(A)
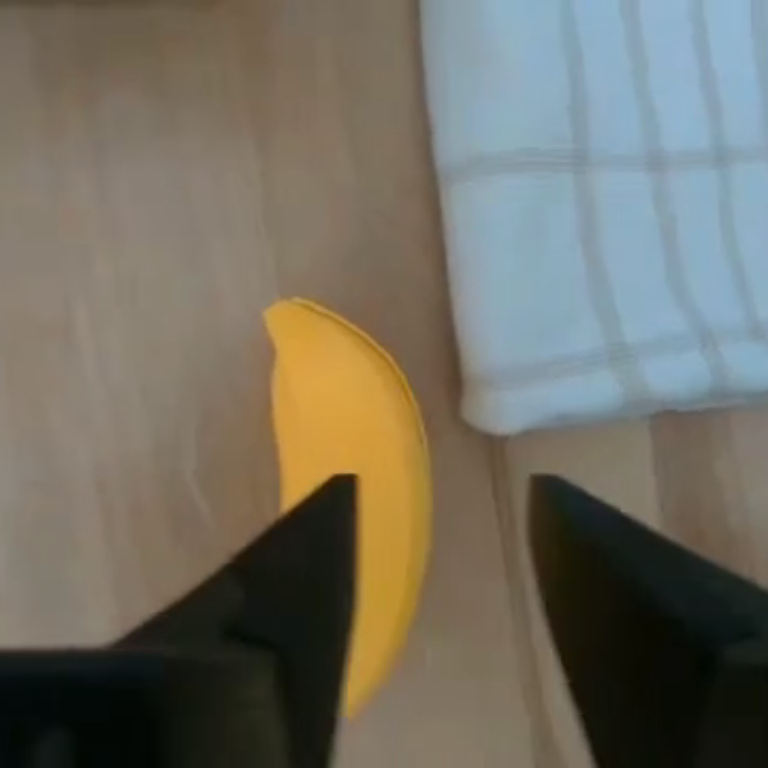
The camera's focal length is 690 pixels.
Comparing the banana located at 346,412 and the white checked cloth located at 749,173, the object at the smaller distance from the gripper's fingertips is the banana.
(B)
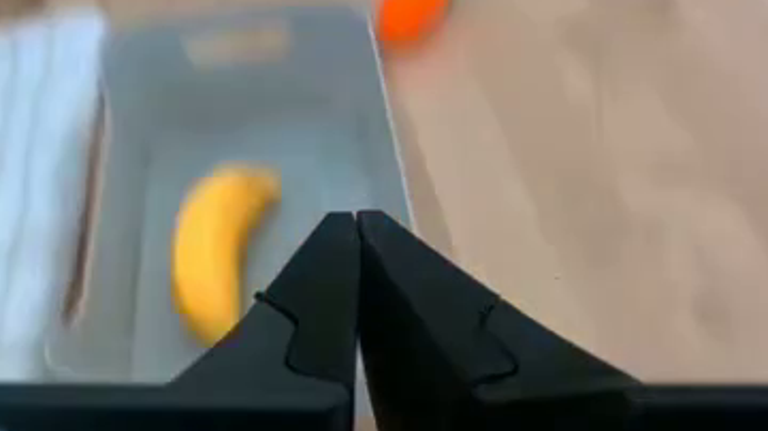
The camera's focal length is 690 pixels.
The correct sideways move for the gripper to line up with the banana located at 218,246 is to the left.
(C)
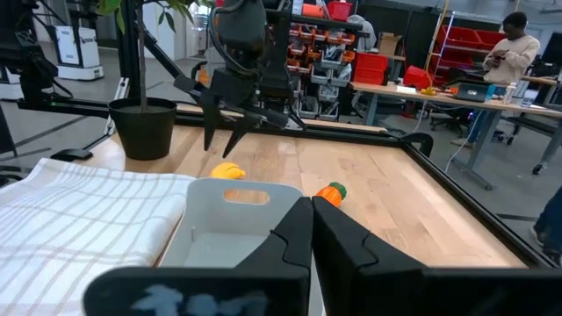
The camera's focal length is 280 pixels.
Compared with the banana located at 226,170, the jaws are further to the right in the image.
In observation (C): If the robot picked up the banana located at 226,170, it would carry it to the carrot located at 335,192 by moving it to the right in the frame.
